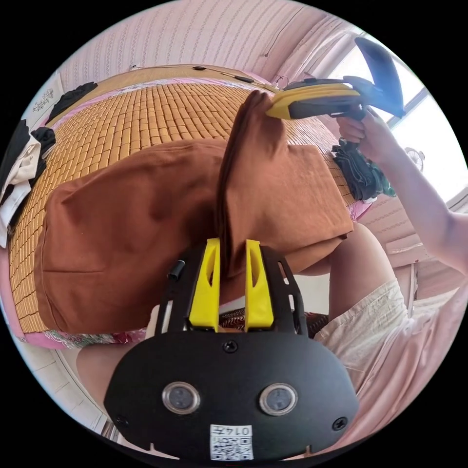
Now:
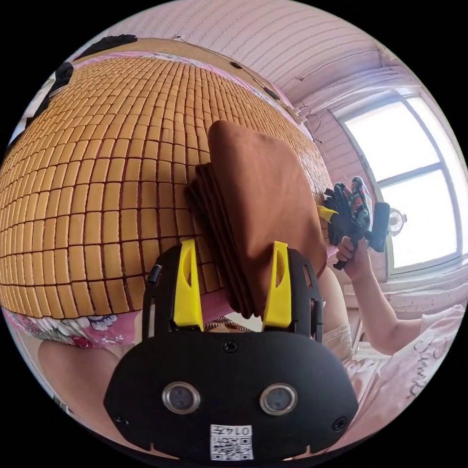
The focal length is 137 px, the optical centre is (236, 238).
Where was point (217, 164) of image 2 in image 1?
moved
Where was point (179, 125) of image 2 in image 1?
[165, 138]
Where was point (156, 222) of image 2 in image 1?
moved
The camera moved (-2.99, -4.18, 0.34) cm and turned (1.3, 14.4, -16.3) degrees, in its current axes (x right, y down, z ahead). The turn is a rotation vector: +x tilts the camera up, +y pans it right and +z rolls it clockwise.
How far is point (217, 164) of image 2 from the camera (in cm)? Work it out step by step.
Match in image 1: it moved, so can't triangulate
Estimated depth ≈ 12.4 cm
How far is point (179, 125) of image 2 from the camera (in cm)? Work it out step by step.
Match in image 1: (165, 138)
Lens distortion: too large to triangulate
Estimated depth ≈ 19.0 cm
